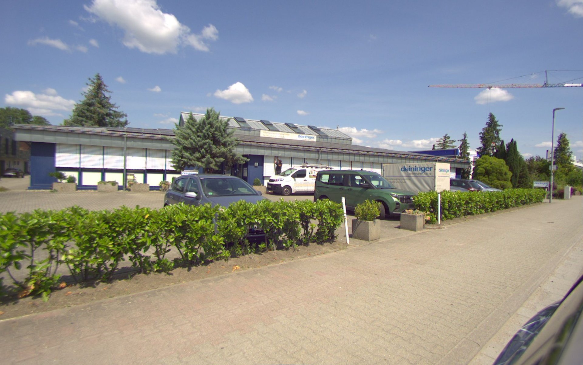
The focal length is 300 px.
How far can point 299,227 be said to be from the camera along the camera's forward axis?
8.58 m

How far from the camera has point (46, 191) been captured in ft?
52.7

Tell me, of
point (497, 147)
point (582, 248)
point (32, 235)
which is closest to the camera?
point (32, 235)

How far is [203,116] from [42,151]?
31.1 ft

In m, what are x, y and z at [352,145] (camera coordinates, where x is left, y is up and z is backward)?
(-6.44, 3.23, -30.00)

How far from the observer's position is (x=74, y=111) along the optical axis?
119 ft

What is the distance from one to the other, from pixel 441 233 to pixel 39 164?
19757 mm

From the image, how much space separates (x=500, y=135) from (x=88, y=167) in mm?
37546

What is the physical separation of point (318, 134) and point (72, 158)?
22.5m

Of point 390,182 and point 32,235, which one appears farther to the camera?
point 390,182

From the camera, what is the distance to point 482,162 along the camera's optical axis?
29.1 metres

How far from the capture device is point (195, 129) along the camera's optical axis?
49.3 ft

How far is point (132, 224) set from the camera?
3.77 metres

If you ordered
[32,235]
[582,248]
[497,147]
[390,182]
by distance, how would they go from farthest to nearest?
[497,147] → [390,182] → [582,248] → [32,235]

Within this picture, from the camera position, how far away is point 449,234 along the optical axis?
781 centimetres

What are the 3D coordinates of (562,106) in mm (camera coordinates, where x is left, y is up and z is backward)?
(-19103, 4867, -20921)

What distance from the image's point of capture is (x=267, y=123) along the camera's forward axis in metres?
32.0

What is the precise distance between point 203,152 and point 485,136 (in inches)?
1225

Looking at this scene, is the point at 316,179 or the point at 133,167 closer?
the point at 316,179

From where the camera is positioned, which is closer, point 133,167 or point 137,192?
point 137,192

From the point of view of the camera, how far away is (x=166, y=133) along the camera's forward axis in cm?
1955

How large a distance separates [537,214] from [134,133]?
69.0ft

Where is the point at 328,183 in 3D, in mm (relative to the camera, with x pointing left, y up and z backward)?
(-1717, -193, -12742)
